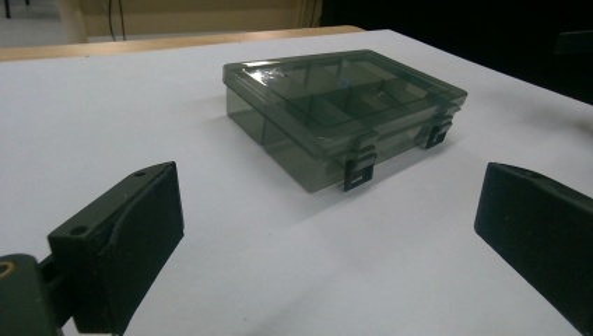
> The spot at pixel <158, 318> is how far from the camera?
0.137 m
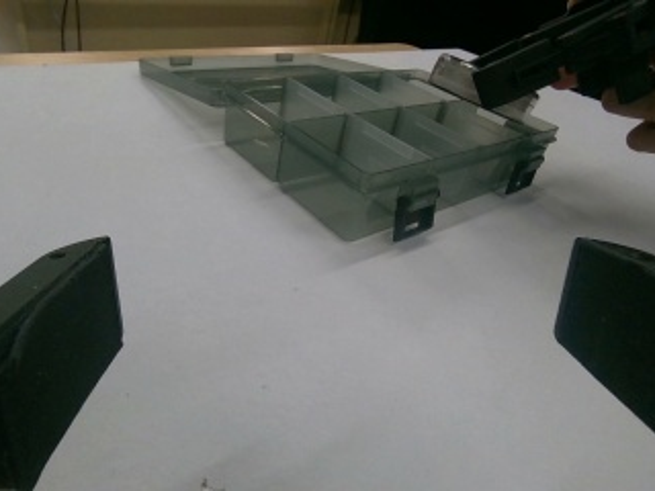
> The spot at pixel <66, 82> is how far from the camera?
0.324 m
